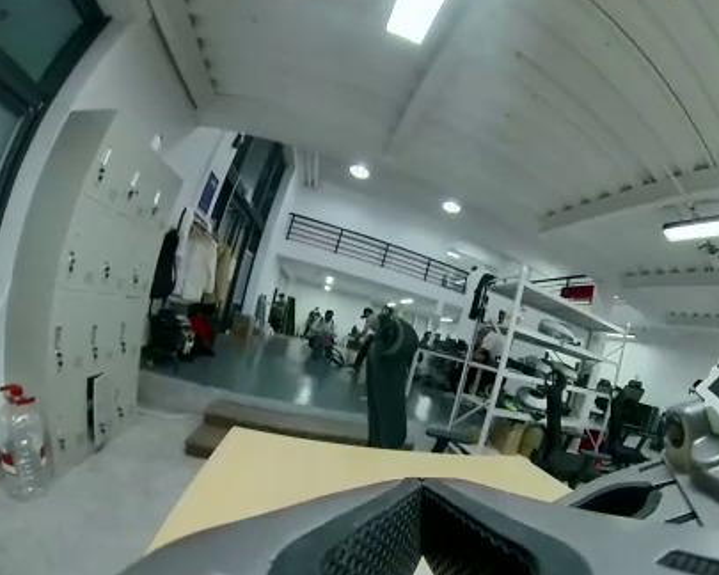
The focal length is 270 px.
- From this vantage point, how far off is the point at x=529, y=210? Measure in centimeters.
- approximately 263.8 cm
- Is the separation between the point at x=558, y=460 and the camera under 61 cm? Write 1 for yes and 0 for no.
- 0
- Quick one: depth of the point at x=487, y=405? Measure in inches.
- approximately 78.2 in
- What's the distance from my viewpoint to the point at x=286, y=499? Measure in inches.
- approximately 15.4 in
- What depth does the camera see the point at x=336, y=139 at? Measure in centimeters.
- approximately 241.5 cm
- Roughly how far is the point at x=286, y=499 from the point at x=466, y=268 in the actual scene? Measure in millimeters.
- approximately 5620 mm
